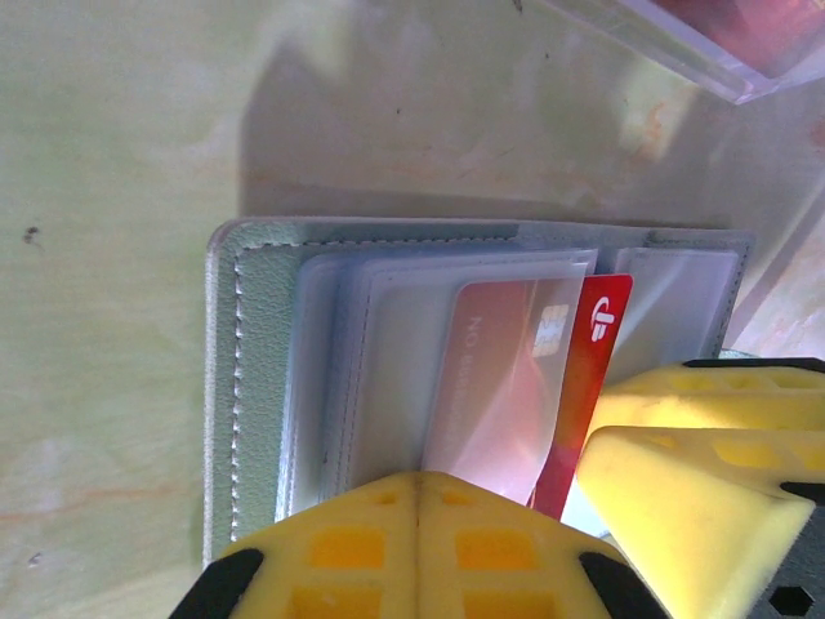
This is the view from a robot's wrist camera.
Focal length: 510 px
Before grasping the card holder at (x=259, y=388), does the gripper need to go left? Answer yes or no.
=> yes
